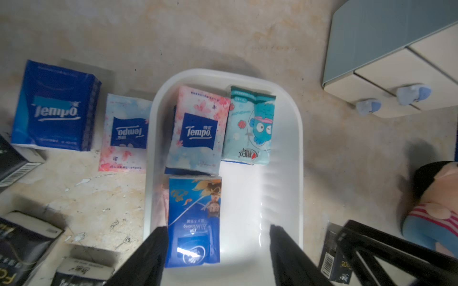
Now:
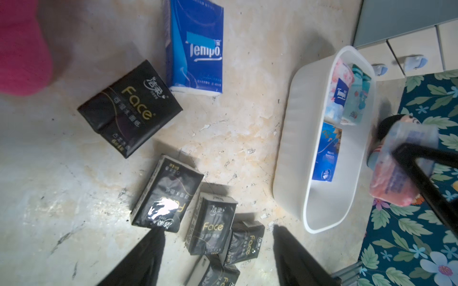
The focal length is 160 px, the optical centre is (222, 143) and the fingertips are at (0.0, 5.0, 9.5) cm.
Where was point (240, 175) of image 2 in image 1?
[136, 239]
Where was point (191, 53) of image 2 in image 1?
[37, 114]
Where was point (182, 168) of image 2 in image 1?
[19, 229]
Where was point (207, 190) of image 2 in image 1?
[81, 256]
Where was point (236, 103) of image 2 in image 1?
[129, 156]
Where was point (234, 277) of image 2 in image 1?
out of view
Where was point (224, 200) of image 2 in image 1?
[88, 273]
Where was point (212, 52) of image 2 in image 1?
[66, 112]
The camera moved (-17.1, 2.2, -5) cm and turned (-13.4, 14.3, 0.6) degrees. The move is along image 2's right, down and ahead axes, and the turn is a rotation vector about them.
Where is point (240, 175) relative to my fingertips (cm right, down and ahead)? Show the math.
Same point in image 1: (136, 239)
Lens distortion: small
Corrected for the turn = (136, 239) rotated by (13.4, -14.3, -0.6) degrees = (91, 206)
Disparity in x = 91 - 240 = -149 px
Pixels from centre = 91 - 222 = -131 px
Depth = (focal length · move right - pixels from centre · move ahead) / disparity = (160 · (-17.1) - (-131) · (-5)) / (-149) = (-2736 - 655) / (-149) = -3391 / (-149) = 22.8 cm
Right of the camera ≈ 2.6 cm
Down from the camera ≈ 4.3 cm
From the fingertips = (right, down, depth) - fingertips = (2.6, 4.3, 22.8) - (0.0, 5.0, 9.5) = (2.6, -0.7, 13.3) cm
Is that point where the fingertips would close? no
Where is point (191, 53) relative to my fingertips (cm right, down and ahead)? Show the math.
Same point in image 1: (37, 114)
Lens distortion: small
Corrected for the turn = (37, 114) rotated by (13.4, -14.3, -0.6) degrees = (-131, 50)
Disparity in x = -131 - 191 = -322 px
Pixels from centre = -131 - 222 = -353 px
Depth = (focal length · move right - pixels from centre · move ahead) / disparity = (160 · (-17.1) - (-353) · (-5)) / (-322) = (-2736 - 1765) / (-322) = -4501 / (-322) = 14.0 cm
Right of the camera ≈ -2.6 cm
Down from the camera ≈ -7.4 cm
From the fingertips = (right, down, depth) - fingertips = (-2.6, -7.4, 14.0) - (0.0, 5.0, 9.5) = (-2.6, -12.4, 4.5) cm
Is that point where the fingertips would close? no
